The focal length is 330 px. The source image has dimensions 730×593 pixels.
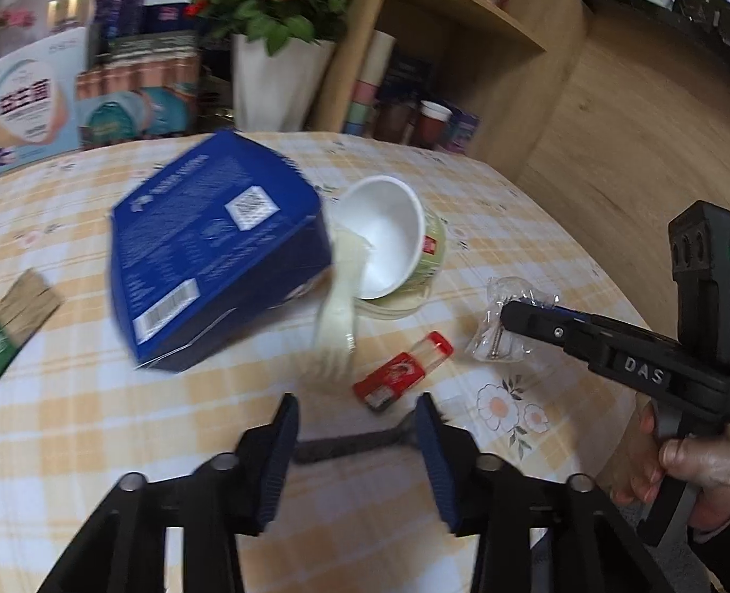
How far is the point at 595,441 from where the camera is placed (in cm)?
22.1

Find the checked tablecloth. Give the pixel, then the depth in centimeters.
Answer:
[91,441], 11.8 centimeters

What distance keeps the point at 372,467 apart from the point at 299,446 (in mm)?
43

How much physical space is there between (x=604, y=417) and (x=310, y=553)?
29.5 centimetres

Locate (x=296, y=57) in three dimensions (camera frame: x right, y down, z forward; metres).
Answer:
(-0.101, -0.372, 0.398)

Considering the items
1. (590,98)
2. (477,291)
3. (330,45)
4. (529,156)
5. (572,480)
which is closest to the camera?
(572,480)

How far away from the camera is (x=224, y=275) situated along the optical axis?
0.147 m

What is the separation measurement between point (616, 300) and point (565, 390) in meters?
0.326

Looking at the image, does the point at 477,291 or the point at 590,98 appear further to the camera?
the point at 590,98

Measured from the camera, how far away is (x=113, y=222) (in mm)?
184

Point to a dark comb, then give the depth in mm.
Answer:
[346,446], 168 mm

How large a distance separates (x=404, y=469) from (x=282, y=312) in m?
0.131

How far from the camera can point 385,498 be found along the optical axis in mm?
154

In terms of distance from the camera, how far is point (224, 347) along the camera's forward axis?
19.0 centimetres

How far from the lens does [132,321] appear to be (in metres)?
0.140

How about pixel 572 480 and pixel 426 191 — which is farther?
pixel 426 191

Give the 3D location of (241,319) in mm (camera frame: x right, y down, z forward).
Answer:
(-67, 12, 167)

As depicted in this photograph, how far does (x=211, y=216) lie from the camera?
0.169 metres

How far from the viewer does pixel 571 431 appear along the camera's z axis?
221 millimetres
